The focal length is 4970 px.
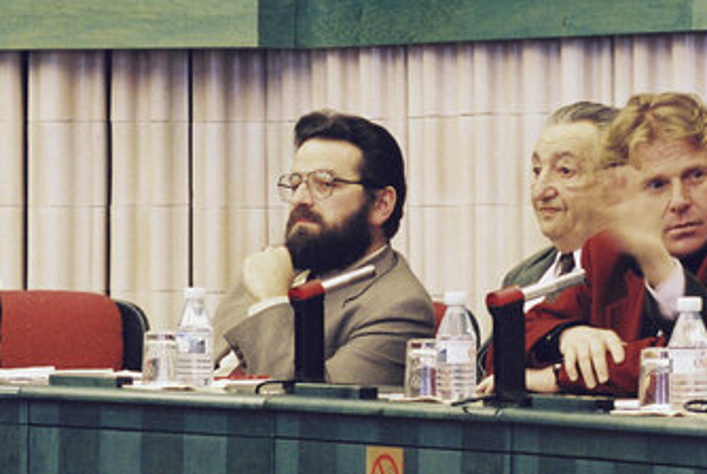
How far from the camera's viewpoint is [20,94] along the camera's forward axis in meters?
13.9

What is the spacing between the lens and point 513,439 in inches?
312

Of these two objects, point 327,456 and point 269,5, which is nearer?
point 327,456

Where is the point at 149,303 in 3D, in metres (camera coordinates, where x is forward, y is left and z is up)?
(13.87, 0.57, -0.19)

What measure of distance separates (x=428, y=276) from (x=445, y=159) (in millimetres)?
314

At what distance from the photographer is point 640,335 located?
30.0 ft

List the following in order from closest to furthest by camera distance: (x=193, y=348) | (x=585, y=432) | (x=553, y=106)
1. (x=585, y=432)
2. (x=193, y=348)
3. (x=553, y=106)

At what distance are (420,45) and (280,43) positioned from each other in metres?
0.57

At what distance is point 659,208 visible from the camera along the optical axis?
30.1 ft

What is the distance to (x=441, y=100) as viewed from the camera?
43.0ft

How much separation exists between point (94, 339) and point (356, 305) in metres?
1.47

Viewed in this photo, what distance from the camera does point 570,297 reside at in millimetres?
9689

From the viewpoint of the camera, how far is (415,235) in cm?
1322

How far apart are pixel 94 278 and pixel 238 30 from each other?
84 cm

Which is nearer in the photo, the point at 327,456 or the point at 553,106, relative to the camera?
the point at 327,456

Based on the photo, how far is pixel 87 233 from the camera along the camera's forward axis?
13908 millimetres

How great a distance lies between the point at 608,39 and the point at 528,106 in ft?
1.17

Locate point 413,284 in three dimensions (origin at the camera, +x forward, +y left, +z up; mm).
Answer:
(9712, -118, -93)

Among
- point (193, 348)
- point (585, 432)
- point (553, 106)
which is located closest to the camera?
point (585, 432)

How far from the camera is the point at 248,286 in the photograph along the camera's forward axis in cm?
1082

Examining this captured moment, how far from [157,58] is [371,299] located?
432cm

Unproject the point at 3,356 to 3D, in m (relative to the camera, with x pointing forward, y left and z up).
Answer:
(11.17, 0.79, -0.27)

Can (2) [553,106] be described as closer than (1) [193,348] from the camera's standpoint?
No
